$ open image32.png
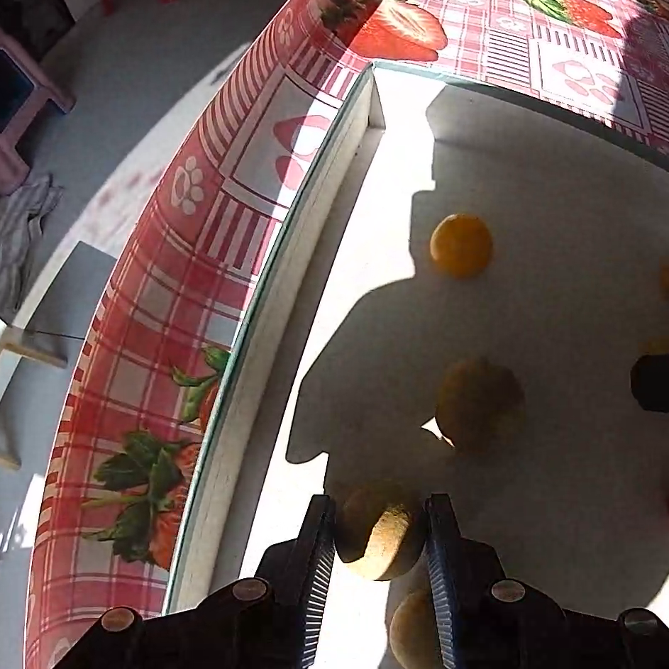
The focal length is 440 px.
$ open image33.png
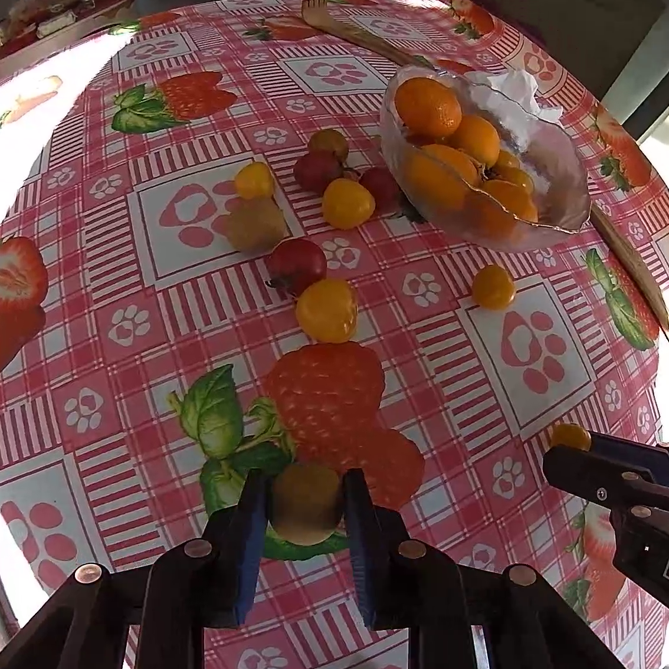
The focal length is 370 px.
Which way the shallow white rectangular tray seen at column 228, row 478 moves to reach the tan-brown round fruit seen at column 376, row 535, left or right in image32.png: right.
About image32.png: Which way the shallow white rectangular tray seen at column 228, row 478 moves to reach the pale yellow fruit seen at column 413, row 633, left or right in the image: right.
